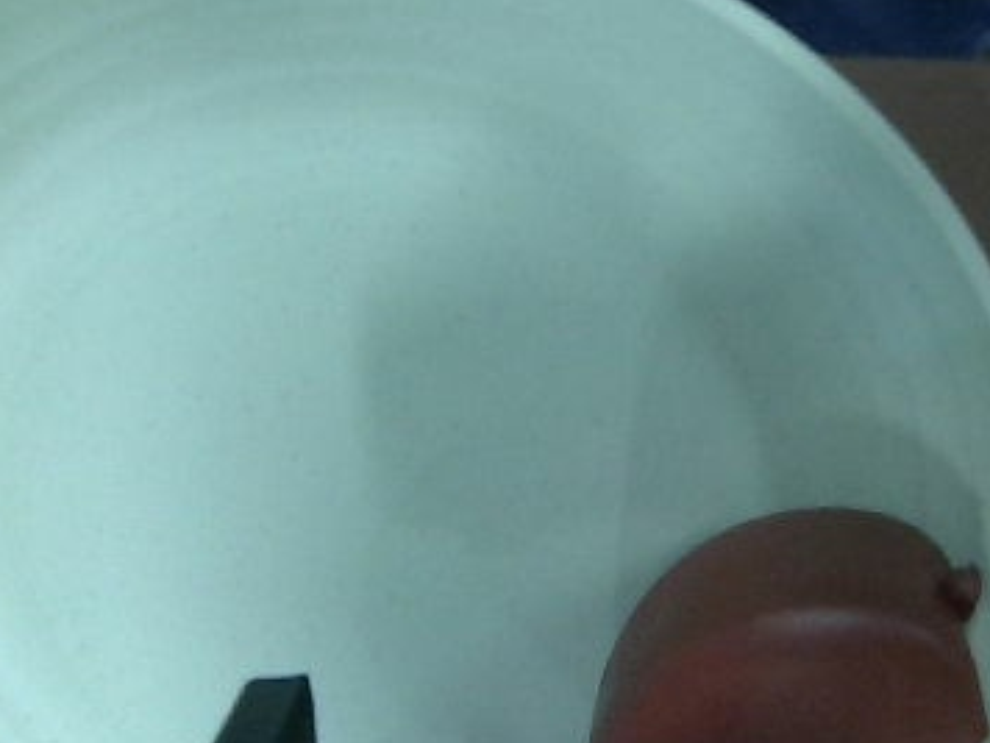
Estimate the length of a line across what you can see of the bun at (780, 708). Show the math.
Physical size ≈ 5.3 cm
Endpoints: (596, 708), (983, 708)
Apparent size = 983 - 596 = 387 px
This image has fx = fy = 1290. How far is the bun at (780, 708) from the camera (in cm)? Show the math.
Depth = focal length * physical size / apparent size = 1290 * 5.3 / 387 = 17.7 cm
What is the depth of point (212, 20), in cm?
17.6
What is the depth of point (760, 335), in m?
0.191
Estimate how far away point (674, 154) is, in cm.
18.2
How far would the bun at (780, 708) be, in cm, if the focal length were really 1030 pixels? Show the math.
Depth = focal length * physical size / apparent size = 1030 * 5.3 / 387 = 14.1 cm
